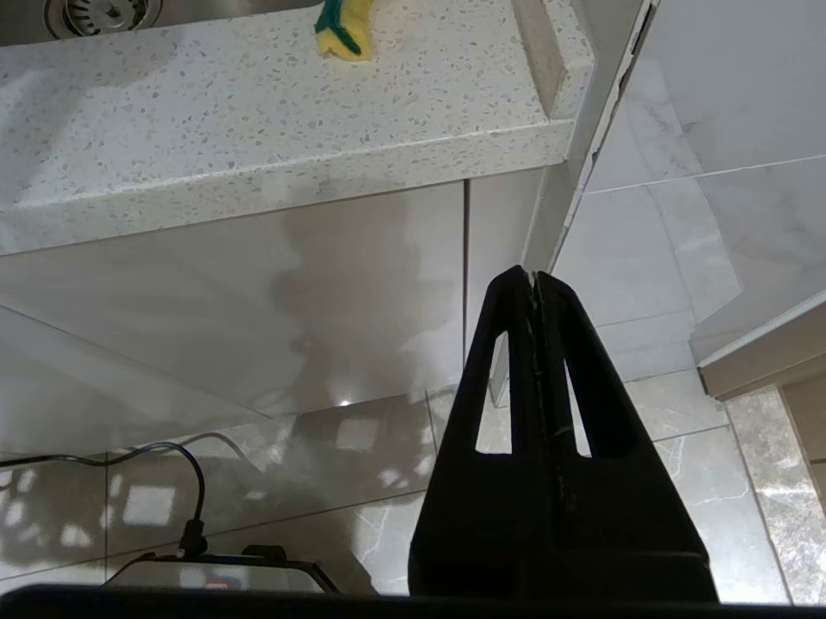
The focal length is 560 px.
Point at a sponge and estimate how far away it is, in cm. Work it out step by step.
Position in the image: (335, 27)
Edges: (315, 30), (368, 30)
Span in pixels = 368 - 315 = 53 px
Actual span ≈ 2.8 cm
Distance from the camera = focal length × actual span / span in pixels = 560 × 2.8 / 53 = 29.6 cm
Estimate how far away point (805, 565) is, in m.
1.059
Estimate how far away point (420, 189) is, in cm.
36.4
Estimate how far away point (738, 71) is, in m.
0.273
